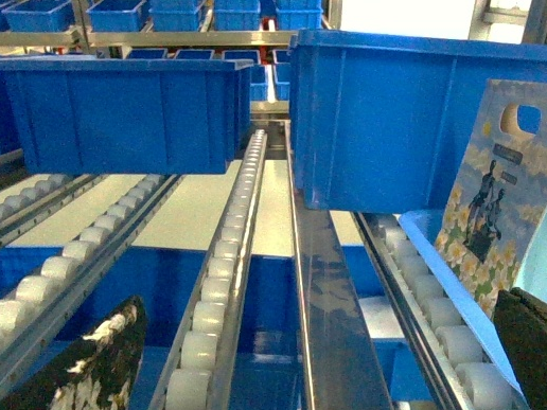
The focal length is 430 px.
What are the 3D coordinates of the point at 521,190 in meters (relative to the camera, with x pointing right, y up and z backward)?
(0.153, 0.009, -0.258)

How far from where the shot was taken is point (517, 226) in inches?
9.96

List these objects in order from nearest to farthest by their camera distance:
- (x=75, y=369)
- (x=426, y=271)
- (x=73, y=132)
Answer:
(x=75, y=369) → (x=426, y=271) → (x=73, y=132)

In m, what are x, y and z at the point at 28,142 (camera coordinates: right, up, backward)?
(-0.364, 0.093, -0.648)

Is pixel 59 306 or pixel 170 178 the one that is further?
pixel 170 178

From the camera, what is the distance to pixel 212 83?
0.629 metres

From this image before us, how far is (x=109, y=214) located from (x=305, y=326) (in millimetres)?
334

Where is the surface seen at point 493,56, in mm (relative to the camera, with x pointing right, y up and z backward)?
(193, 131, -369)

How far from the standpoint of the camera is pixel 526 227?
24.4 centimetres

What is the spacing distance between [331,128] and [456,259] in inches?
6.43

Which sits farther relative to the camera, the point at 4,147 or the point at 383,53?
the point at 4,147

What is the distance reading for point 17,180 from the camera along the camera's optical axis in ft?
2.255

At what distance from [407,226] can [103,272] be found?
30.3 centimetres

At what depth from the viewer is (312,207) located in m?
0.444

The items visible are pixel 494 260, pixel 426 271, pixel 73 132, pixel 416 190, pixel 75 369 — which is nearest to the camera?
pixel 75 369

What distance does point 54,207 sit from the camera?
65.1cm

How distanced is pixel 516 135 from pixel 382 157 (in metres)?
0.149

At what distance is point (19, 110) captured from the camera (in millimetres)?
633

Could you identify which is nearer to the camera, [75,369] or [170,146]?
[75,369]

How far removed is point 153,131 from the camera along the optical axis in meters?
0.647

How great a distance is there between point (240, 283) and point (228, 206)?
209mm

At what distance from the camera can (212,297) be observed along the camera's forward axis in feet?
1.121

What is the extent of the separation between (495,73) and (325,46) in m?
0.155
